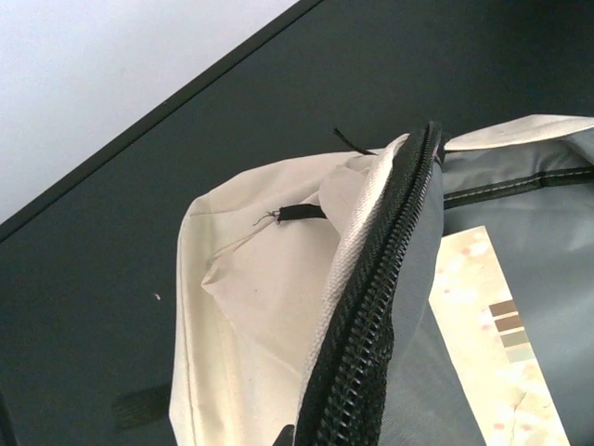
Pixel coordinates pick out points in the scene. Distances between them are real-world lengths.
The spot at pixel [380, 139] lies at a distance from the spot at pixel [59, 18] of about 12.5 in.
The spot at pixel [537, 234] lies at a distance from the spot at pixel [283, 327] of about 8.9 in.
The spot at pixel [6, 67] lies at a distance from the spot at pixel [137, 52] of about 4.7 in.
The depth of the spot at pixel [137, 52] exceeds that of the spot at pixel [59, 18] by 2.5 in.
